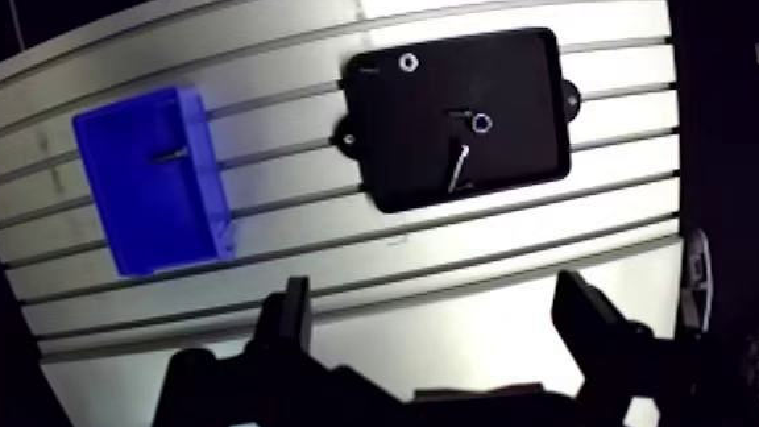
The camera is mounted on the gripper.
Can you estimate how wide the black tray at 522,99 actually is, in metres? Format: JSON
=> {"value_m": 0.151}
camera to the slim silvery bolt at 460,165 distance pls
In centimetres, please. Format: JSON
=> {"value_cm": 46.2}
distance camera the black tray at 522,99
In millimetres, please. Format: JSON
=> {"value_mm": 451}
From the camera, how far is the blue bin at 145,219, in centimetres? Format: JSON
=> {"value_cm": 48.5}
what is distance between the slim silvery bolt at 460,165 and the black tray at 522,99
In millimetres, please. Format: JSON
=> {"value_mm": 90}
